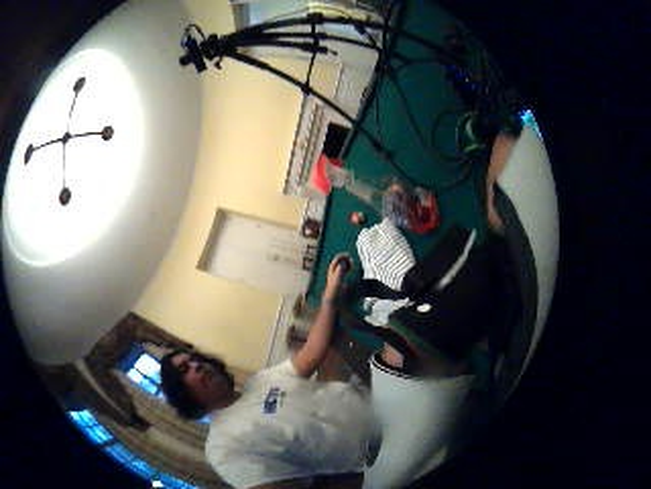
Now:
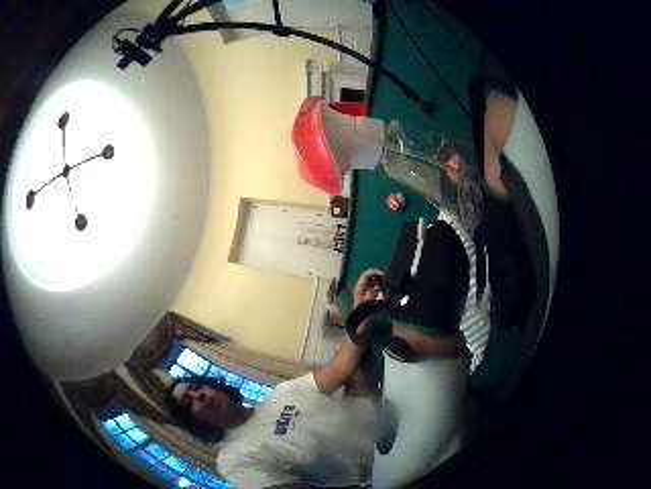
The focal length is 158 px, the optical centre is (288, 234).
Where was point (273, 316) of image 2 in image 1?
[238, 328]
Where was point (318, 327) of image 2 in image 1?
[282, 341]
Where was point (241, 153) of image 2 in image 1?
[226, 165]
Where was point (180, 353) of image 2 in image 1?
[138, 358]
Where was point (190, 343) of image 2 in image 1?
[149, 347]
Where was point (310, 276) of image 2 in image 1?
[277, 291]
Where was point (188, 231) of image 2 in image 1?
[160, 231]
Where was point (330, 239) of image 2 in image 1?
[299, 258]
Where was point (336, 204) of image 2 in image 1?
[308, 226]
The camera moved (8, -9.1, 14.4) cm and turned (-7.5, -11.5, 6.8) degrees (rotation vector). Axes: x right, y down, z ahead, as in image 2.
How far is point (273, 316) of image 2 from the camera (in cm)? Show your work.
Match in image 1: (238, 328)
Lens distortion: too large to triangulate
Depth: about 255.3 cm
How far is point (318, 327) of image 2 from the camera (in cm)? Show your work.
Match in image 1: (282, 341)
Lens distortion: too large to triangulate
Depth: about 231.4 cm
